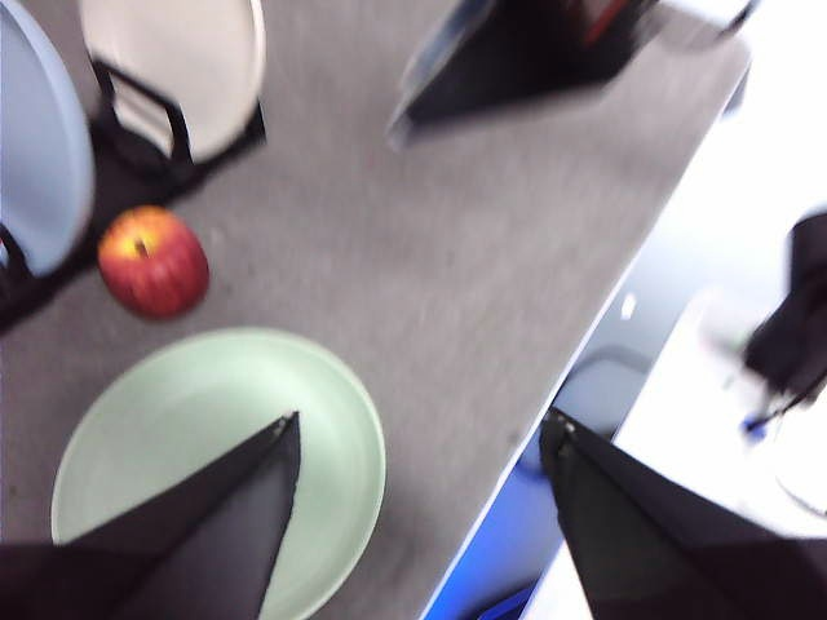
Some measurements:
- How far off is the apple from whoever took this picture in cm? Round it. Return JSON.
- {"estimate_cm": 41}
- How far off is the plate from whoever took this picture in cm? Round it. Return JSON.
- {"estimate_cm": 41}
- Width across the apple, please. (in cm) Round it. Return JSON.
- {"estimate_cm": 7}
